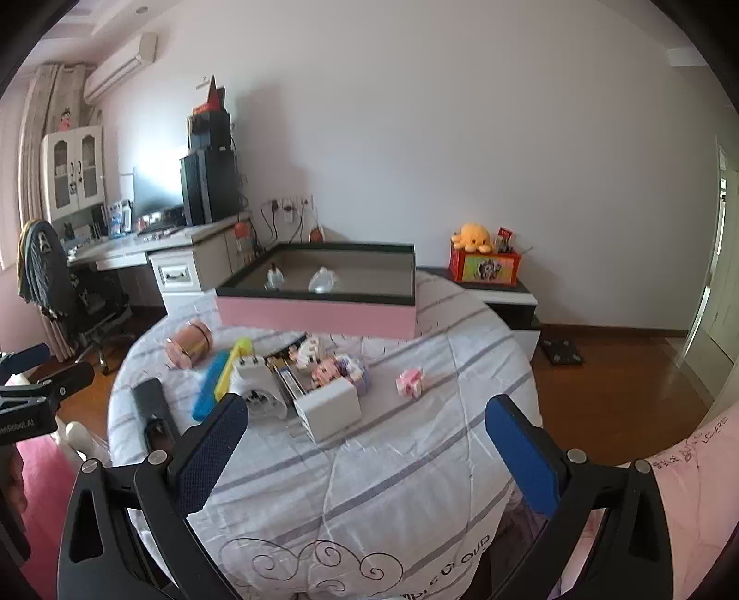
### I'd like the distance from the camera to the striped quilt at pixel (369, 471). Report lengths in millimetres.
Approx. 191 millimeters

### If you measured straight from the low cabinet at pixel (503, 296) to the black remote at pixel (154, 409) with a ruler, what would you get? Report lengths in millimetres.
Approx. 1275 millimeters

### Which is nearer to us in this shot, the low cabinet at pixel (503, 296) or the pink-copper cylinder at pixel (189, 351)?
The pink-copper cylinder

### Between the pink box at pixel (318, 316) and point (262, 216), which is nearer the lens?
The pink box at pixel (318, 316)

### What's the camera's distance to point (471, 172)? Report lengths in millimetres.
Approx. 1221 millimeters

